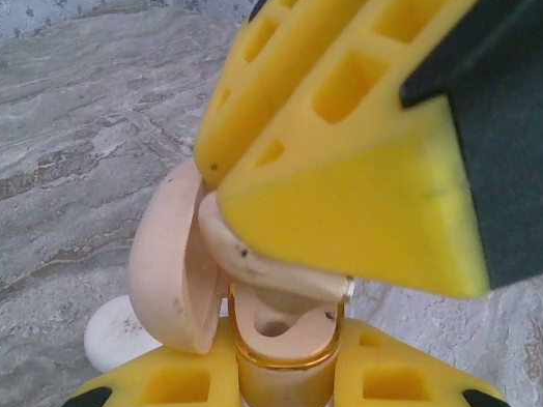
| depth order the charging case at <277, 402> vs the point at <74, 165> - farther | the point at <74, 165> |
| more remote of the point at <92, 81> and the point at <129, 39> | the point at <129, 39> |
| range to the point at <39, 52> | 19.3 inches |
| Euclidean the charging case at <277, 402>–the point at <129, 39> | 22.4 inches |
